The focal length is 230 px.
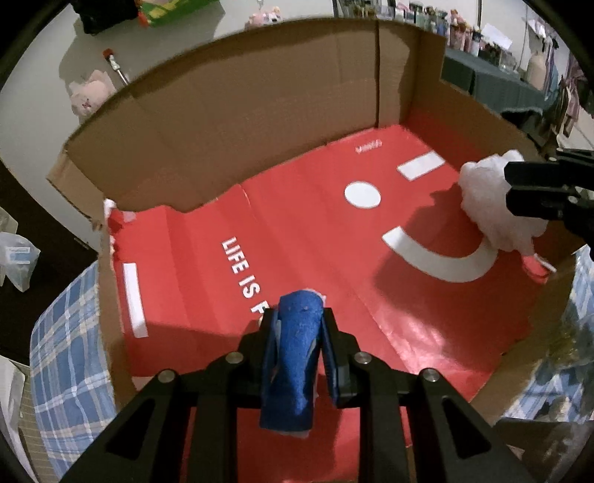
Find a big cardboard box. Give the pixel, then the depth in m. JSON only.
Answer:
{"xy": [241, 123], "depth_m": 0.160}

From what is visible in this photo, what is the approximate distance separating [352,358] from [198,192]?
0.620 ft

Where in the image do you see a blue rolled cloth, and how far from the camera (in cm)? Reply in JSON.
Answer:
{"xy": [297, 346], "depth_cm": 9.7}

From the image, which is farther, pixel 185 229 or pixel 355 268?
pixel 185 229

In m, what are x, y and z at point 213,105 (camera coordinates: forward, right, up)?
(0.136, -0.064, 0.115)

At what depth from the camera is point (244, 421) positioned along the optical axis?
0.12m

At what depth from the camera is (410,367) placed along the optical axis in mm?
120

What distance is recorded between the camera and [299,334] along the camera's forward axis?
3.99 inches

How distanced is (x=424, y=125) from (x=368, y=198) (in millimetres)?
151

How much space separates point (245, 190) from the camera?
8.09 inches

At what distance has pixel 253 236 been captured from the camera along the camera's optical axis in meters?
0.18

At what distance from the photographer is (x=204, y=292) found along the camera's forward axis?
0.523 feet

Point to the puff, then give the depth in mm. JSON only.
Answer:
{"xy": [486, 208], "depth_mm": 122}

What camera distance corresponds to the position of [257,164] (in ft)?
0.66

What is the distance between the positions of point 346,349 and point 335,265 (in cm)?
8.3

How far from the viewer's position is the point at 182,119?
131 millimetres

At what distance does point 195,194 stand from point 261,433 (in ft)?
0.66

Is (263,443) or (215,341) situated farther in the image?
(215,341)

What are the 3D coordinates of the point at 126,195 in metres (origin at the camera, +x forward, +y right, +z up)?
(0.149, -0.146, 0.053)

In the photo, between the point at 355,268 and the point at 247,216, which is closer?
the point at 355,268
